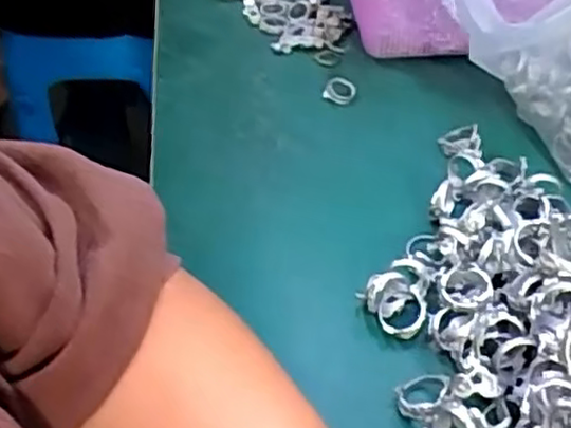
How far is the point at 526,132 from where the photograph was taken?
0.493m

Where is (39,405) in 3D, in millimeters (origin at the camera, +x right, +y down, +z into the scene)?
(-87, 68, 277)

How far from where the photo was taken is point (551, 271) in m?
0.341

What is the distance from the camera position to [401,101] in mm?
549

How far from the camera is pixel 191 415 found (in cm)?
27.5

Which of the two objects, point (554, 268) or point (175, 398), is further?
point (554, 268)

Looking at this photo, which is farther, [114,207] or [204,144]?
[204,144]

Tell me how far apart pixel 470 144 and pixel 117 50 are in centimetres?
78.5

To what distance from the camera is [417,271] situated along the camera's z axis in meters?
0.384

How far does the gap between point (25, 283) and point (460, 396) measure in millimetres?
187

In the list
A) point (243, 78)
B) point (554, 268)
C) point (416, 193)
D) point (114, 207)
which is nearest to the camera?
point (114, 207)

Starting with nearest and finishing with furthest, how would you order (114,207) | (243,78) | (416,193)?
(114,207), (416,193), (243,78)

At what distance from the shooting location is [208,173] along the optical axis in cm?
50.4

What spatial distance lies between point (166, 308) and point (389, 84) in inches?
12.52

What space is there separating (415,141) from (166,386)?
305 millimetres

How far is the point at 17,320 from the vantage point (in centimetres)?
26.1

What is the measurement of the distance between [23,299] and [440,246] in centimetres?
22.0

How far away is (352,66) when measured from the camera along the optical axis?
0.572 m

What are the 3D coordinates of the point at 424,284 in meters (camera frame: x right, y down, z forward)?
(0.074, 0.038, 0.390)

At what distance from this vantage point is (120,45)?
113.2 centimetres

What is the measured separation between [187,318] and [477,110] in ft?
1.004

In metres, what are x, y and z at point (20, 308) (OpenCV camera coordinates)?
(-0.089, 0.031, 0.260)

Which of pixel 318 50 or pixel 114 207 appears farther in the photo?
pixel 318 50
